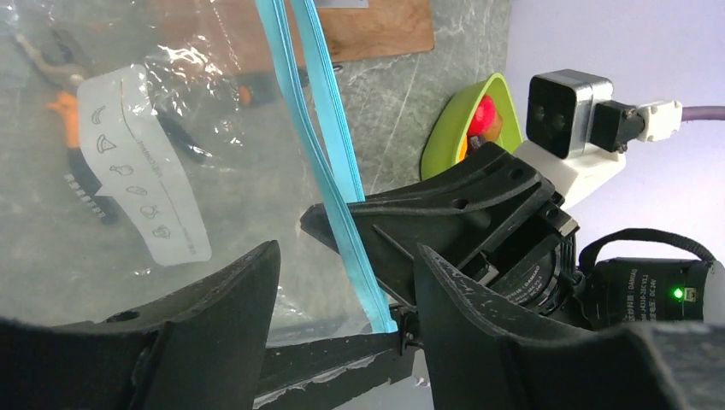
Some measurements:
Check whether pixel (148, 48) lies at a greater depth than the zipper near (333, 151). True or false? True.
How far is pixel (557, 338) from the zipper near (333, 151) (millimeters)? 139 mm.
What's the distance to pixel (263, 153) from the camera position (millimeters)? 383 mm.
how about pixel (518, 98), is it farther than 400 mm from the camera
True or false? True.
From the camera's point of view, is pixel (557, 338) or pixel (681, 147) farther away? Pixel (681, 147).
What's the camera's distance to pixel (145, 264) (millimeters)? 303 mm.
